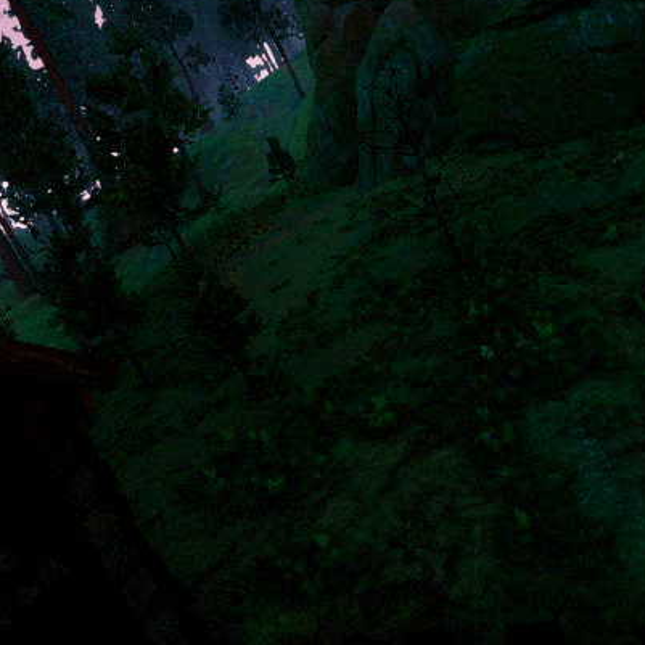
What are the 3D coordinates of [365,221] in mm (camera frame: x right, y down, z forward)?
(1715, -4368, 22212)

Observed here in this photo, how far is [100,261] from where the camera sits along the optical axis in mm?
16311

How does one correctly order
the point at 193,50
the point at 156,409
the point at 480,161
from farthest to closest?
the point at 193,50, the point at 480,161, the point at 156,409

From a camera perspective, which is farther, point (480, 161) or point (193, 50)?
point (193, 50)

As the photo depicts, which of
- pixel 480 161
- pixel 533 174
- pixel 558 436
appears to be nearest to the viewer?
pixel 558 436

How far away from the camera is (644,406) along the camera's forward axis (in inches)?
267

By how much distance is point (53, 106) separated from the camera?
2872 inches

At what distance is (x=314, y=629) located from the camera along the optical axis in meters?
5.44

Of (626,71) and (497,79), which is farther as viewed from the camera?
(497,79)

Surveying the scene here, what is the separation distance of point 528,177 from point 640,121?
3.90 meters

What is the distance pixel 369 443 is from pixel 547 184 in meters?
10.3

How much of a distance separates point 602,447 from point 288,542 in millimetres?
3911

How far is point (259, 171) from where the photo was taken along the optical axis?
46.4 meters

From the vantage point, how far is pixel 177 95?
41372 millimetres

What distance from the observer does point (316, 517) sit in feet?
23.6

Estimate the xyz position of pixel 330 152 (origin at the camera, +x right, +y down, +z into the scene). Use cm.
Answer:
(32, -1022, 3057)

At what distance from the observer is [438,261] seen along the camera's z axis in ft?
50.7

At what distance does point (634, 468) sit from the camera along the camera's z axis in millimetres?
5906

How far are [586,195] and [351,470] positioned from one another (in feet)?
33.8

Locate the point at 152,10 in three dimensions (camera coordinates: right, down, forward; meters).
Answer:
(-22.04, -40.20, 61.98)

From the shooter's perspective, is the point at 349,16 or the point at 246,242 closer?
the point at 246,242

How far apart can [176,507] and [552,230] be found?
11.0 m

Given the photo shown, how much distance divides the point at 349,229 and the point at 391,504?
1673 centimetres
